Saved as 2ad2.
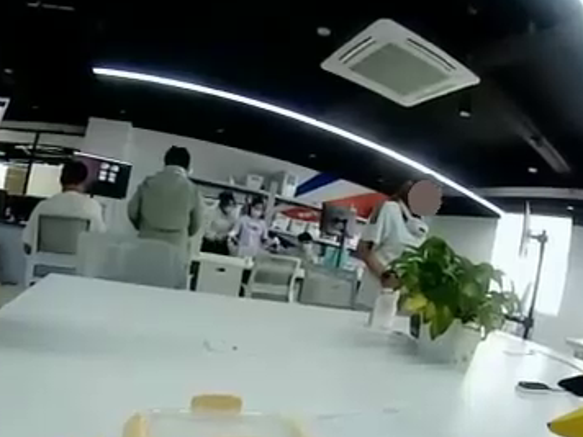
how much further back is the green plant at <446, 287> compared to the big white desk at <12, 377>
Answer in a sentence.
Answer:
The green plant at <446, 287> sits 0.53m further back.
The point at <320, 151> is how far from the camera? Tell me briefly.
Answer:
Roughly 6.05m.
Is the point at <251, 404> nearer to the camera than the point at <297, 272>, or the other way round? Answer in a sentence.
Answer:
I'd say the point at <251, 404>.
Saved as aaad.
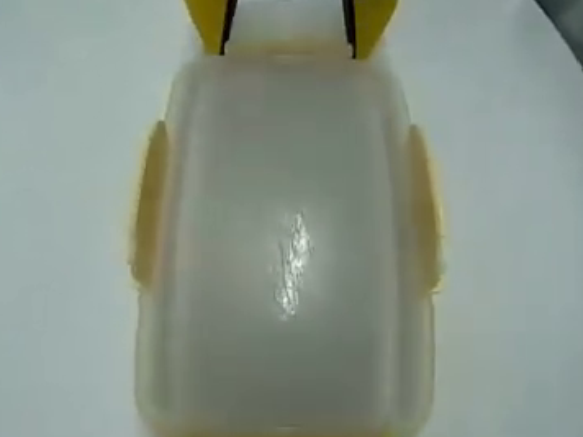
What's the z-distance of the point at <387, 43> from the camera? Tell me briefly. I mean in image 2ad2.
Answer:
Roughly 2.36m.
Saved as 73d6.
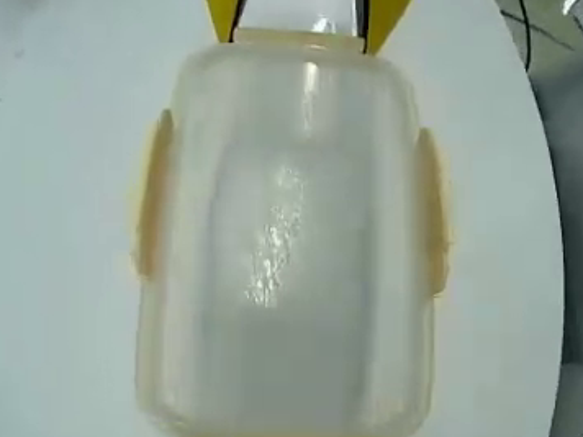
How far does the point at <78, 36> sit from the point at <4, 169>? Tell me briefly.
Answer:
Around 0.18m, point to point.
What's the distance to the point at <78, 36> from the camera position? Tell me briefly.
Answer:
0.31m.
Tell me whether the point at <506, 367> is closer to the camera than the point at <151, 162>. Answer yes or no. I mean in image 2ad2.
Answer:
Yes
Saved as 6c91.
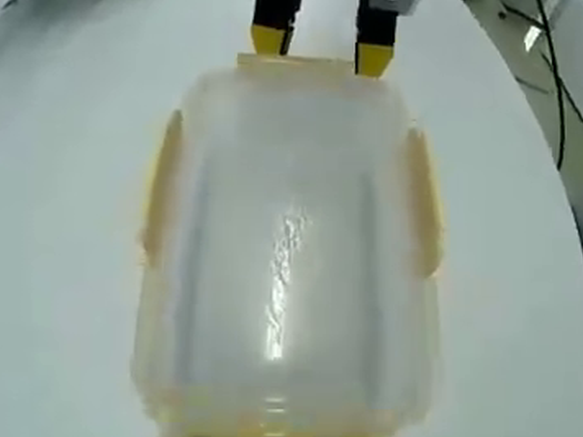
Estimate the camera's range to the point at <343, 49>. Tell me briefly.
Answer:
Approximately 0.30m.
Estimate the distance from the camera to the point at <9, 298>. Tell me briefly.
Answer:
Roughly 0.17m.
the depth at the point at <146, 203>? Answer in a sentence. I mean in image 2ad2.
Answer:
It's about 2.50m away.
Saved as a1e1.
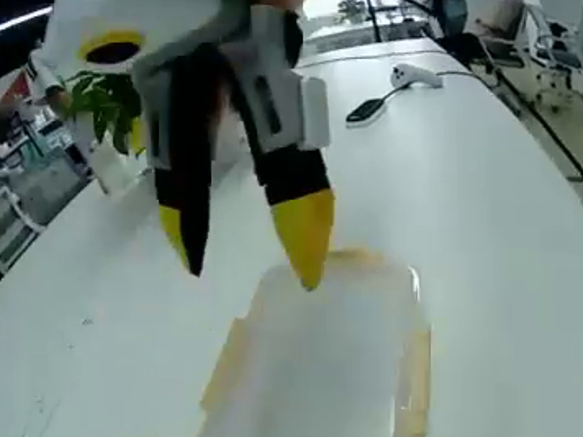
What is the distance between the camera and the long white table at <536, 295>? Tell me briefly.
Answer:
Somewhere near 0.23m.
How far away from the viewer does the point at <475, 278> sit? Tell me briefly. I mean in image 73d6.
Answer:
0.22m or so.
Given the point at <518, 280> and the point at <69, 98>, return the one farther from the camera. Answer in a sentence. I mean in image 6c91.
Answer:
The point at <69, 98> lies farther out.
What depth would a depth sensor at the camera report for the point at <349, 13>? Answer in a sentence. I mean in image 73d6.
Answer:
The depth is 0.31m.
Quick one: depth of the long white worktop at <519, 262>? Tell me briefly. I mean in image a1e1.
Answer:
0.26m, roughly.
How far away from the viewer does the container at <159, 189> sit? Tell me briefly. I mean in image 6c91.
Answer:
Roughly 0.21m.
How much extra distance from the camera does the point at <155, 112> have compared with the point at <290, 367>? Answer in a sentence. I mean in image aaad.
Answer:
It's 0.04m deeper.
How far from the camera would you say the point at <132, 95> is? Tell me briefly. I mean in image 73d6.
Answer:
0.27m or so.
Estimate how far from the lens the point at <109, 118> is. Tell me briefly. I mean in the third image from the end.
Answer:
Estimated at 0.27m.
